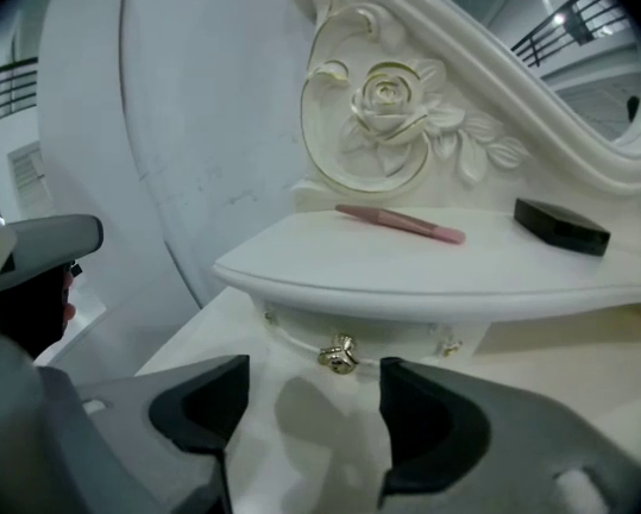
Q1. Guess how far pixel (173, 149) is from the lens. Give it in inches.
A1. Looks like 10.7 inches.

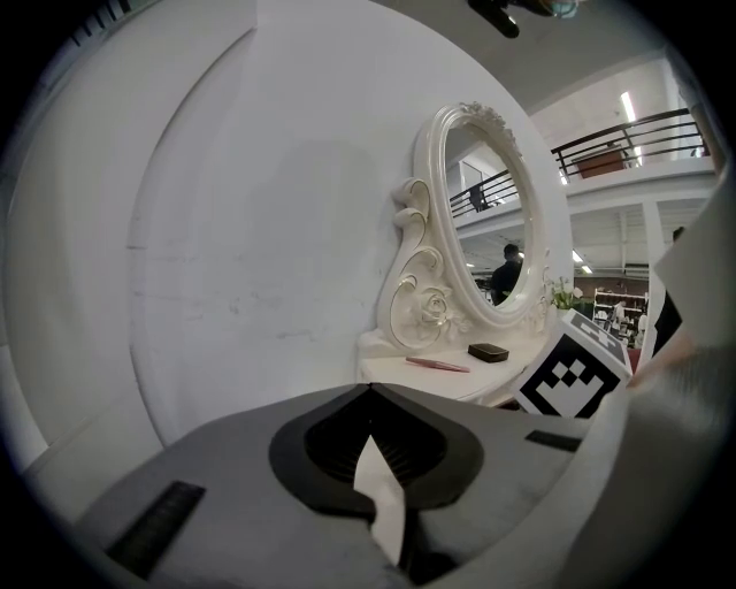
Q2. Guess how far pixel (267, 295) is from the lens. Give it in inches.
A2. Looks like 10.4 inches.

